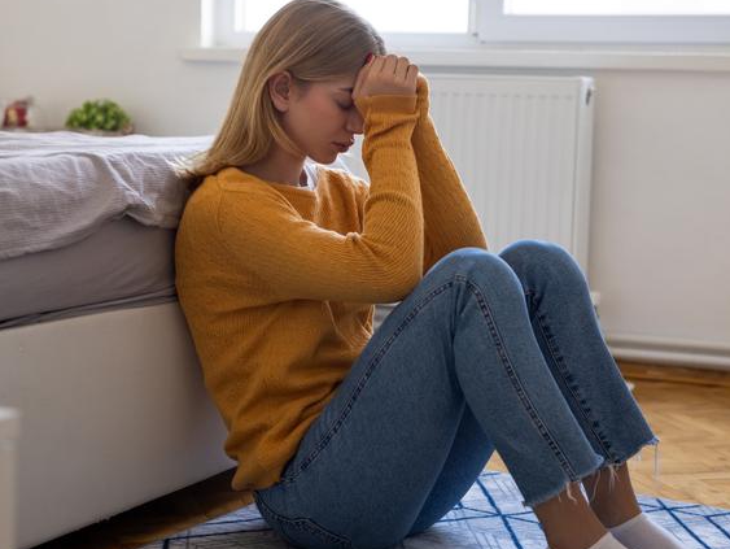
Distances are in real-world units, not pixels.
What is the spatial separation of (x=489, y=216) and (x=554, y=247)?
59.3 inches

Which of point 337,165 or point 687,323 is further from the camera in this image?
point 687,323

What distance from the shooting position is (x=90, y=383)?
1.57 meters

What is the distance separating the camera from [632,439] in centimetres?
157

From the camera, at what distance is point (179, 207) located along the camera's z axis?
1.68m

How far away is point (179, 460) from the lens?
5.78 feet

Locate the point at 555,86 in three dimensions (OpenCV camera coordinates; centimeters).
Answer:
(46, -45, 298)

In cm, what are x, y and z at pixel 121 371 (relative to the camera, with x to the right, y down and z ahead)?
(-32, 13, 163)

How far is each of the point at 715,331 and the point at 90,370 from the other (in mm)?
1896

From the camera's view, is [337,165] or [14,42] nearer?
[337,165]

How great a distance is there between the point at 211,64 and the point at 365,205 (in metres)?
2.08

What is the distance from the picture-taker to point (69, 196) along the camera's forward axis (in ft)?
4.99

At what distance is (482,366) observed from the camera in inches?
55.5

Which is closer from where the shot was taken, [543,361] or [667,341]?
[543,361]

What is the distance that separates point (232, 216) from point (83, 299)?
0.23 metres

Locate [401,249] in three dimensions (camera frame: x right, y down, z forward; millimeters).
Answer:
(44, -30, 1511)

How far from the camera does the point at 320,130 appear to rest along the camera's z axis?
1.59m

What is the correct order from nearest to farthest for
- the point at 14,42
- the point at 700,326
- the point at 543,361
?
the point at 543,361, the point at 700,326, the point at 14,42

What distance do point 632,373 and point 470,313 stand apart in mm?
1720

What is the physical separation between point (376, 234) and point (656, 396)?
1520 millimetres

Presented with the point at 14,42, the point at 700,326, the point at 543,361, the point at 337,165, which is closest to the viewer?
the point at 543,361

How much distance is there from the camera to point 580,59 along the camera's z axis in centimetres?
307

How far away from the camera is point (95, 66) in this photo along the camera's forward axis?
3.68 metres
